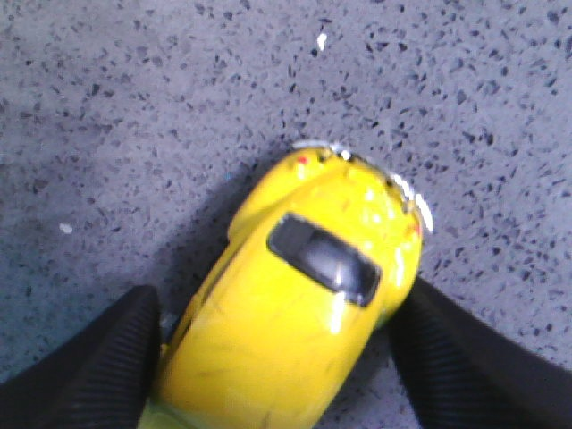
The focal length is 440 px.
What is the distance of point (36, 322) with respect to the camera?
152 millimetres

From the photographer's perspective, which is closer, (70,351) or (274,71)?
(70,351)

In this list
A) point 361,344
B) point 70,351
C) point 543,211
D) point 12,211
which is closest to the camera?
point 70,351

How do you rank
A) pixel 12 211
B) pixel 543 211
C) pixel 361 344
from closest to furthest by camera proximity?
pixel 361 344, pixel 543 211, pixel 12 211

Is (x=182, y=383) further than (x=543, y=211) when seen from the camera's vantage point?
No

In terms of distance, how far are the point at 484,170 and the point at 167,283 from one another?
0.10 meters

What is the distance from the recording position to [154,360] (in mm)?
106

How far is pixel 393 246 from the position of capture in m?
0.10

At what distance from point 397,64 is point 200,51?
5.8 cm

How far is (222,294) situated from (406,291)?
4.3 centimetres

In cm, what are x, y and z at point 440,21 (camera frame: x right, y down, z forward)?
(4.2, -4.8, 12.2)

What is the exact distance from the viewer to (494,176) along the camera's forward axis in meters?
0.13

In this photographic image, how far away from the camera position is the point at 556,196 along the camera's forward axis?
0.12 m

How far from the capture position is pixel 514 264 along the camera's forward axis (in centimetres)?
12.9

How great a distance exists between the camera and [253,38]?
0.13 metres

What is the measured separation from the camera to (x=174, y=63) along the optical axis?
5.22 inches

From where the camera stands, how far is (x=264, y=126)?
0.431 feet

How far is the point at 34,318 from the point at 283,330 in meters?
0.10

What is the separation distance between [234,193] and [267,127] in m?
0.02

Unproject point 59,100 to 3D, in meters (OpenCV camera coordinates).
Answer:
(-0.072, -0.030, 0.139)

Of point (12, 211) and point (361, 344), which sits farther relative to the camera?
point (12, 211)

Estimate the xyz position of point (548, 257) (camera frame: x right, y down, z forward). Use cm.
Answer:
(7.5, 1.8, 12.7)

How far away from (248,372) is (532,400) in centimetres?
5.3
